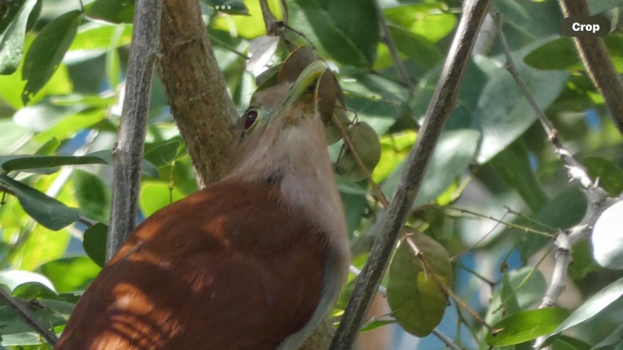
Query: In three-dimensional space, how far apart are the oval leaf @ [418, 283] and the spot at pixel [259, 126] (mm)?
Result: approx. 154 millimeters
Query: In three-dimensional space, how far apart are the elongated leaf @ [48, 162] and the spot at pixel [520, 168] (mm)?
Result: approx. 279 millimeters
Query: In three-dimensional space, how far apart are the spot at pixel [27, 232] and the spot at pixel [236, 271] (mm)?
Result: approx. 219 millimeters
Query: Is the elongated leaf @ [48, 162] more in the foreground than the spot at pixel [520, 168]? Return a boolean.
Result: true
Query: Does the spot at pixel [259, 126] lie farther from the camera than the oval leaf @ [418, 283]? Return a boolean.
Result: true
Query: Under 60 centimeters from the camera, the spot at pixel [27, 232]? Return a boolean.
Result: false
